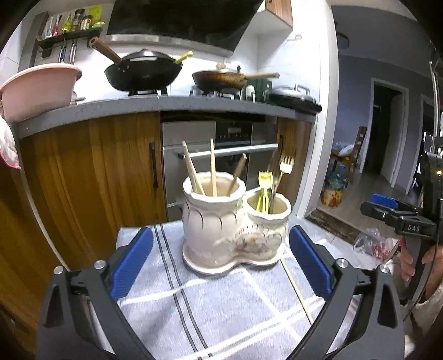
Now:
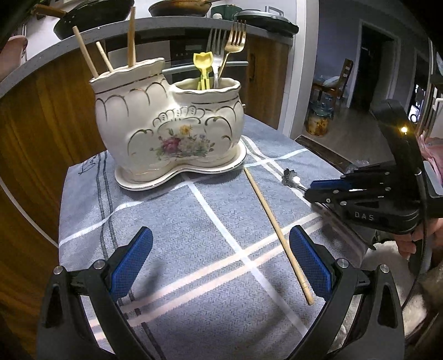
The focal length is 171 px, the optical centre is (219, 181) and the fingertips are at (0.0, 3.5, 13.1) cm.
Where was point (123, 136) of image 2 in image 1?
[213, 241]
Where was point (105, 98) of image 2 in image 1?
[203, 212]
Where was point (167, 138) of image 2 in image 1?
[239, 243]
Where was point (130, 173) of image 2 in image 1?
[203, 260]
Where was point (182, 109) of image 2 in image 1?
[253, 226]
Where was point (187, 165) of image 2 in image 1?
[243, 257]
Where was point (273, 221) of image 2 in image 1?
[299, 296]
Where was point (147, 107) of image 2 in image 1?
[234, 225]
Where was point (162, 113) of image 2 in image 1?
[241, 228]
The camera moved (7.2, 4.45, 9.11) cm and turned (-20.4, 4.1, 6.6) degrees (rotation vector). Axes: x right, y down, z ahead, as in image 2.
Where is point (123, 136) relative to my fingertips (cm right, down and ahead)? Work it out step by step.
Same point in image 1: (213, 241)
Lens distortion: too large to triangulate
Depth by eye ~ 14.1 cm
Right of the camera ~ -9.2 cm
Down from the camera ~ -4.4 cm
From the fingertips = (right, down, depth) - fingertips = (-9.2, -4.4, 14.1) - (0.0, 3.5, 13.1) = (-9.2, -7.9, 1.0) cm
Between the fingers? no
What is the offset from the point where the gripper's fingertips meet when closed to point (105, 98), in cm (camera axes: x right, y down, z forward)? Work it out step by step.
Same point in image 1: (203, 212)
Lens distortion: too large to triangulate
Depth by eye ~ 11.8 cm
Right of the camera ~ -10.6 cm
Down from the camera ~ -7.8 cm
From the fingertips = (right, down, depth) - fingertips = (-10.6, -7.8, 11.8) - (0.0, 3.5, 13.1) = (-10.6, -11.3, -1.3) cm
Between the fingers? no
